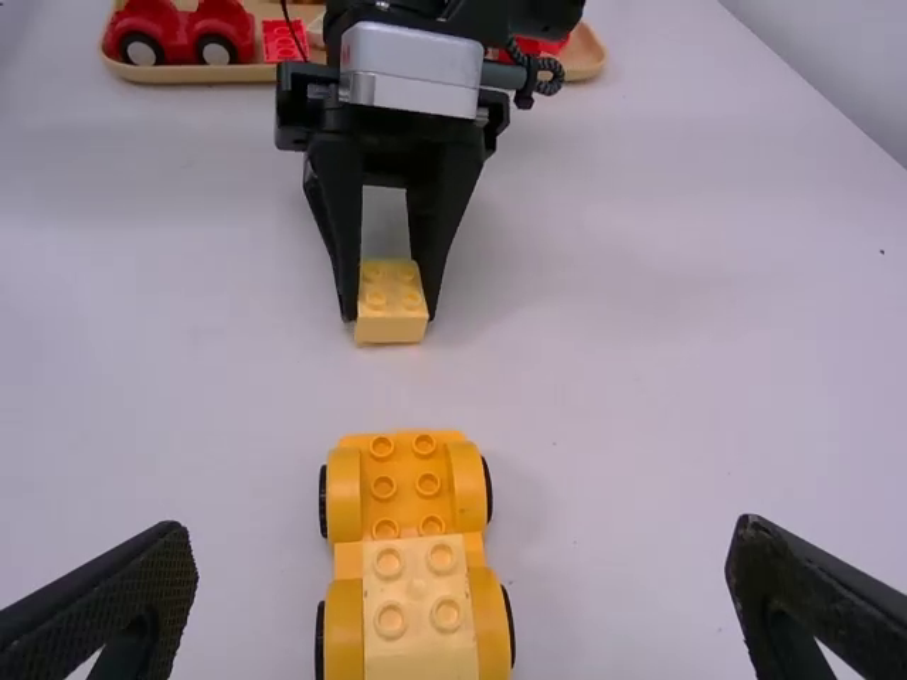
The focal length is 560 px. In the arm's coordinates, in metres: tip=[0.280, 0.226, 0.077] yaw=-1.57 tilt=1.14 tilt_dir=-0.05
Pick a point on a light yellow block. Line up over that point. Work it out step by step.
Light yellow block: pixel (420, 602)
Spot straight below the gripper: (428, 646)
Gap right in the picture ≈ -0.003 m
Gap up in the picture ≈ 0.012 m
Picture right, in the arm's axes = (cos(yaw), sin(yaw)) = (cos(-1.57), sin(-1.57)) = (0.001, -1.000)
Picture up, in the arm's axes = (-sin(yaw), cos(yaw)) = (1.000, 0.001)
Move = gap right · picture right + gap up · picture up = -0.003 · (0.001, -1.000) + 0.012 · (1.000, 0.001) = (0.012, 0.003) m
Target = tip + move = (0.280, 0.226) + (0.012, 0.003) = (0.292, 0.229) m
Distance to move = √(0.012² + 0.003²) = 0.012 m
Lined up before the move (within 0.02 m)? 0.012 < 0.02, so yes
